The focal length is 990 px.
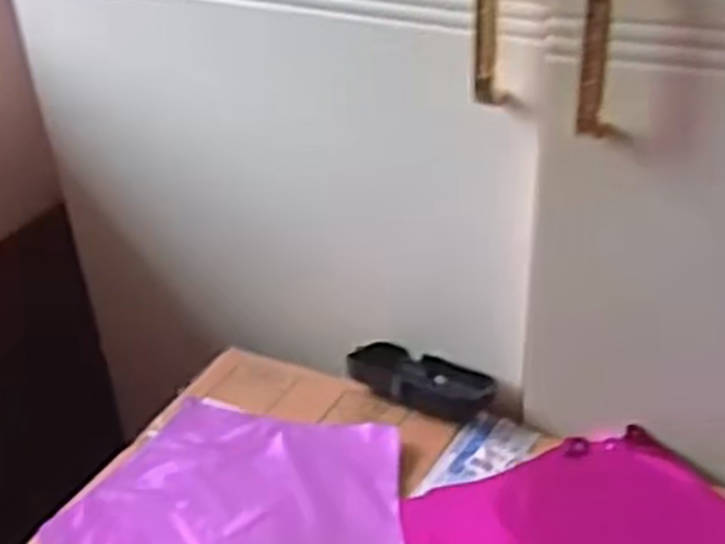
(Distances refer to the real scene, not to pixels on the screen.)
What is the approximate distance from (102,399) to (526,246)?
592mm

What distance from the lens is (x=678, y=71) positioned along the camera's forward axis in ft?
1.79

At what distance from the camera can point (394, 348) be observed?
2.541ft

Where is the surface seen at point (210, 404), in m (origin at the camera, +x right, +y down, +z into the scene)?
(-0.116, 0.101, 0.746)

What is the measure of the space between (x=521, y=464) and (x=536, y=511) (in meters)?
0.06

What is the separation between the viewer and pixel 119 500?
2.154 ft

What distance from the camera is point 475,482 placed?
0.67 m

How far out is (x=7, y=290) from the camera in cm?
102.0

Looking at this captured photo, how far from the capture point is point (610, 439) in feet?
2.27

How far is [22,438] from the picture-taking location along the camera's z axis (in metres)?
1.06

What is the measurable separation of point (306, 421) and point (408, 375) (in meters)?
0.09

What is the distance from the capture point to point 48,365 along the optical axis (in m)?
1.05

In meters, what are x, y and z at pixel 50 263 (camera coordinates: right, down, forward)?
(-0.326, -0.009, 1.027)

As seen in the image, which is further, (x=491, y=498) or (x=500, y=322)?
(x=500, y=322)

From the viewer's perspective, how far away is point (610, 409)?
0.71 meters

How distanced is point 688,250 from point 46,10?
1.762 ft

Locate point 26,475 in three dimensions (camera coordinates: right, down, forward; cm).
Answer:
(-37.4, 22.6, 106.7)

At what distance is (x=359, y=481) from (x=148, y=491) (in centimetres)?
14.6

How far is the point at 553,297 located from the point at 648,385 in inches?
3.55
